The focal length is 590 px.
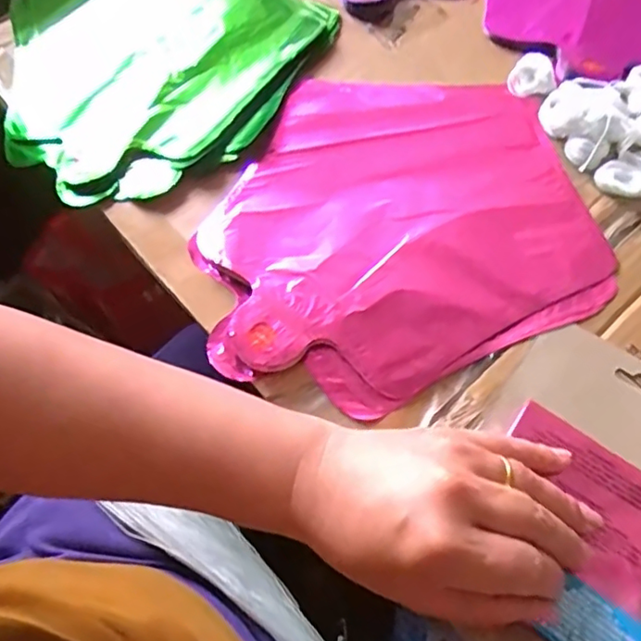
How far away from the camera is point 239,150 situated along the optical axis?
1.327ft

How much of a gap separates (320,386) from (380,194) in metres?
0.136

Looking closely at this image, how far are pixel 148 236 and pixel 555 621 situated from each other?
30.9cm

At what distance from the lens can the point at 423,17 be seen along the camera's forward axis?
1.590 feet

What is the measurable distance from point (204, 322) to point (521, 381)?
184mm

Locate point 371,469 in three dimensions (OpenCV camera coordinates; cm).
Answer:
(2.2, 6.4, 25.4)

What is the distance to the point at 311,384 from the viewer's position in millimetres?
326

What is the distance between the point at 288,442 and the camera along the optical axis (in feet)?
0.875

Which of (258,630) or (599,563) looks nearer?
(599,563)

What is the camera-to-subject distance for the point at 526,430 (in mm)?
302

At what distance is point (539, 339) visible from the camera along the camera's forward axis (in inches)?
13.12

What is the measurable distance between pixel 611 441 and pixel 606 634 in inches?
3.64

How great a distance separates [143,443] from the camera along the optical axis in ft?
0.856

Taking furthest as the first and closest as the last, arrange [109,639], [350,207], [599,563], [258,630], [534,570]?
[258,630] → [350,207] → [109,639] → [599,563] → [534,570]

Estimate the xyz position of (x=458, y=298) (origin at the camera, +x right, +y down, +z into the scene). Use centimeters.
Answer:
(8.0, -1.3, 34.1)

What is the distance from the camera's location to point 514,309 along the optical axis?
1.118 ft

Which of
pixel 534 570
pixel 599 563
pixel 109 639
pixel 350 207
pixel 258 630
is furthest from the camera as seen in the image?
pixel 258 630

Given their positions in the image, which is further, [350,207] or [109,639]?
[350,207]

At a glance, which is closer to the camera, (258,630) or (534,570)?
(534,570)

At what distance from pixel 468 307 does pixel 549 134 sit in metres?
0.153

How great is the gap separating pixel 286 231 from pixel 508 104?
0.632ft

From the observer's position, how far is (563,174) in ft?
1.269

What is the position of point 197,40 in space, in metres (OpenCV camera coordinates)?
(-0.107, -0.244, 0.512)
